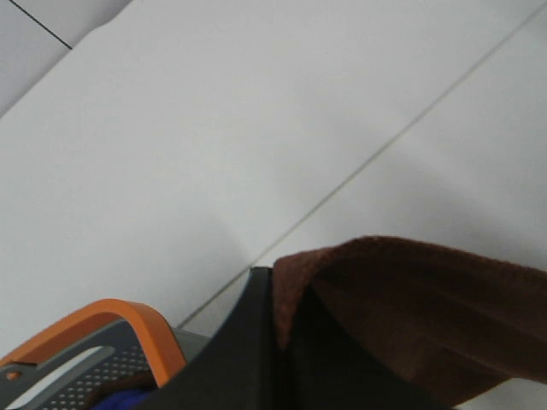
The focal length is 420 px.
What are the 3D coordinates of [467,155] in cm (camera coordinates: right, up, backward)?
(19.4, 3.1, -42.1)

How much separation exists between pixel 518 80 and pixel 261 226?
0.308m

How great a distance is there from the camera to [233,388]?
0.211 feet

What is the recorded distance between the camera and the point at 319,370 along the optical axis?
69mm

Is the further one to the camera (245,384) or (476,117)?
(476,117)

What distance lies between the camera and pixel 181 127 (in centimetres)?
61.1

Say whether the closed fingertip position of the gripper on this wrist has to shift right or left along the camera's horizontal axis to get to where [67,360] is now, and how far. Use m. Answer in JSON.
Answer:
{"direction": "left", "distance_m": 0.158}

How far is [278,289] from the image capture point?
9.8 centimetres

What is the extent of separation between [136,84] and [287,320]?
26.79 inches

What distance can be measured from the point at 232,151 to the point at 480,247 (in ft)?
1.019

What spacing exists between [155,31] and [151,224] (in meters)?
0.362

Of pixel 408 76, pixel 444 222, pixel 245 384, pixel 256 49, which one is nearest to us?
pixel 245 384

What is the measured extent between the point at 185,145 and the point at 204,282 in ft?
0.662

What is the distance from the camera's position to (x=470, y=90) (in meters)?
0.445

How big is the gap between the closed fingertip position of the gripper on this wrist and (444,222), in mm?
329

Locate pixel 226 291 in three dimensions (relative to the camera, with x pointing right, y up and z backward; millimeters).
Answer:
(-51, -119, -476)

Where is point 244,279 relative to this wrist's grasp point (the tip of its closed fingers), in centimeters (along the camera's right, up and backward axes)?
(-3.0, -7.3, -35.1)

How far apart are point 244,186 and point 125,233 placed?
0.611ft

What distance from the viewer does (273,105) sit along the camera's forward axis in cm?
55.2

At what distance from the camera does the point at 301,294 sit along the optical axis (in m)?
0.087

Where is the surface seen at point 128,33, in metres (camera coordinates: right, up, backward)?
(-0.258, 0.275, -0.766)

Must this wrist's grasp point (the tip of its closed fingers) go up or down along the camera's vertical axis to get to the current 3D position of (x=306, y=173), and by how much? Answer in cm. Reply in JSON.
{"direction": "up", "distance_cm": 4.6}

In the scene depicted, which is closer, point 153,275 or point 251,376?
point 251,376

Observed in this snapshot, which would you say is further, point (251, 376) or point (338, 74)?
point (338, 74)

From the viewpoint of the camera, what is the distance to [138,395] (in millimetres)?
386

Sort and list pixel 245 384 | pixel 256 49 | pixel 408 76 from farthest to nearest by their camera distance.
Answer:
pixel 256 49 > pixel 408 76 > pixel 245 384

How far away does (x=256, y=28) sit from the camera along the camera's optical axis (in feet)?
2.046
